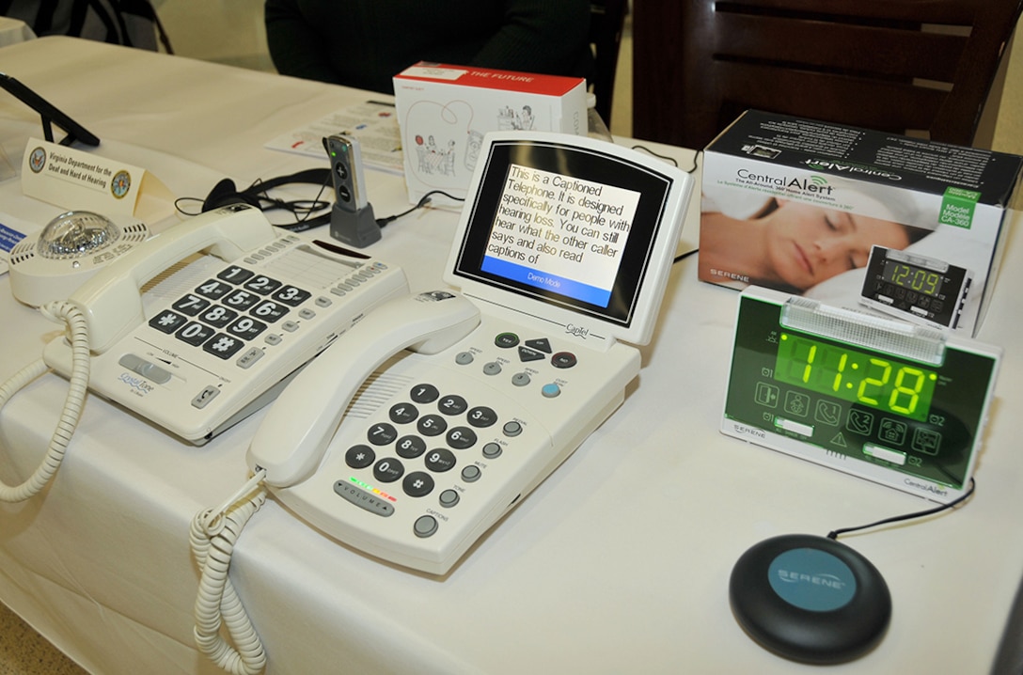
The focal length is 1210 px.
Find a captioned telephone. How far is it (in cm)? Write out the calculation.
Location: (485, 355)
Edge pixels: (325, 530), (657, 162)
Size in the image = √((657 - 325)² + (530 - 162)²) = 496 px
Physical size ≈ 32.7 cm
Depth = focal length × physical size / size in the image = 1210 × 32.7 / 496 = 79.8 cm
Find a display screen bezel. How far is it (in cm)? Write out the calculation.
Location: (636, 252)
Edge pixels: (465, 207), (672, 254)
Size in the image = √((672 - 465)² + (254 - 207)²) = 212 px
Physical size ≈ 14.6 cm
Depth = focal length × physical size / size in the image = 1210 × 14.6 / 212 = 83.3 cm
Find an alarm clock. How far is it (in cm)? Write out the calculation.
Location: (858, 393)
Edge pixels: (731, 353), (981, 431)
Size in the image = √((981 - 731)² + (431 - 353)²) = 262 px
Physical size ≈ 16.2 cm
Depth = focal length × physical size / size in the image = 1210 × 16.2 / 262 = 74.8 cm
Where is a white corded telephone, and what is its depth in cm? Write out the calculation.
Location: (218, 318)
Edge pixels: (53, 368), (399, 269)
Size in the image = √((399 - 53)² + (368 - 269)²) = 360 px
Physical size ≈ 25.7 cm
Depth = focal length × physical size / size in the image = 1210 × 25.7 / 360 = 86.4 cm
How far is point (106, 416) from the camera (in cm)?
86.6
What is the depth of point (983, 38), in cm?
118.4
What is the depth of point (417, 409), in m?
0.774
